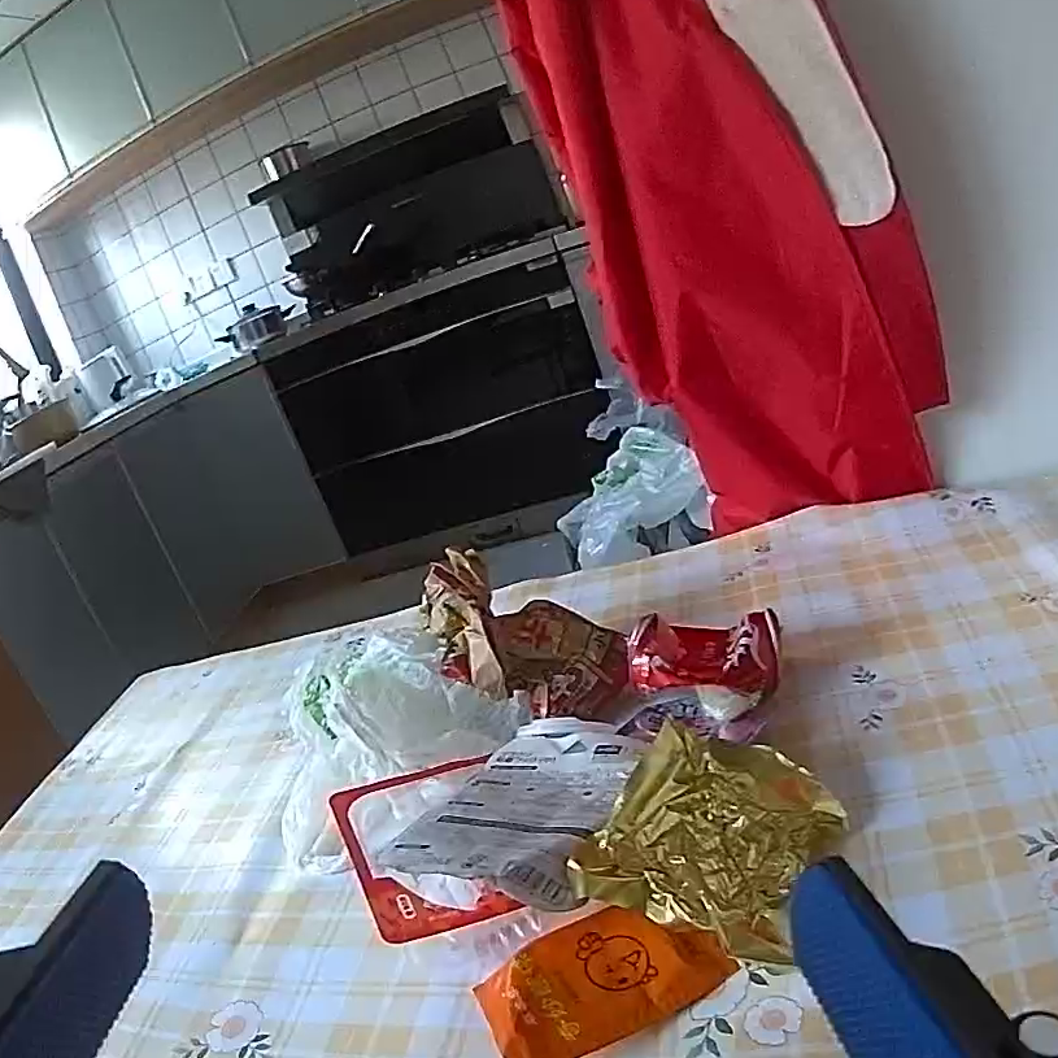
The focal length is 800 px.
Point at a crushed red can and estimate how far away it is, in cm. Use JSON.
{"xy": [727, 673], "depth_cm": 47.7}
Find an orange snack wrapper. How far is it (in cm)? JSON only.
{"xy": [612, 971], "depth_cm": 35.8}
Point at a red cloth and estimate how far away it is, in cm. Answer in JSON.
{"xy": [784, 332], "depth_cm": 60.4}
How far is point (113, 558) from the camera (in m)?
1.896
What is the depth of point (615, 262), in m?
0.627
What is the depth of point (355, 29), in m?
1.837
